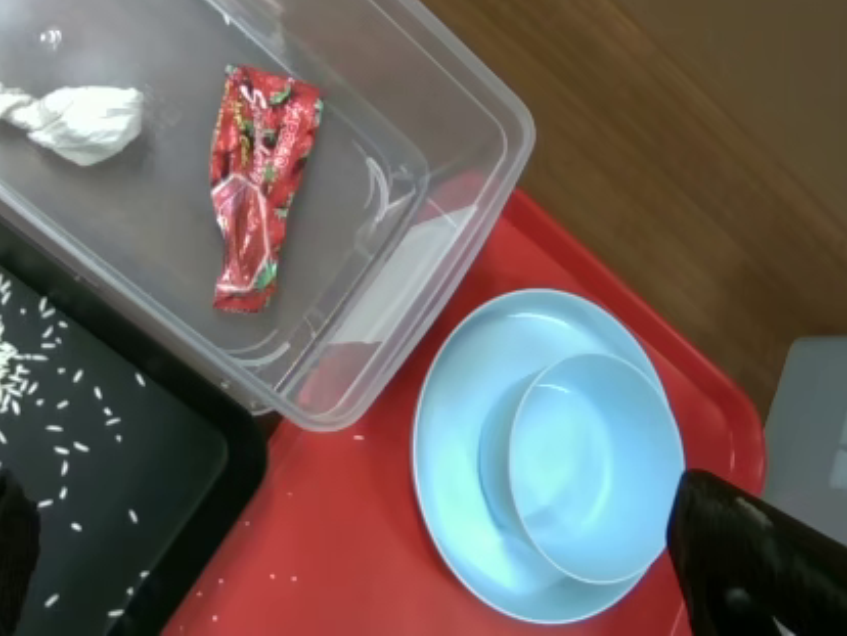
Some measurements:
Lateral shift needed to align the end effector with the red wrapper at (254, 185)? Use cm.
left by 5.1 centimetres
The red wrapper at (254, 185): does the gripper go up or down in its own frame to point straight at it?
down
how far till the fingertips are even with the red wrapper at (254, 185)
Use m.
0.260 metres
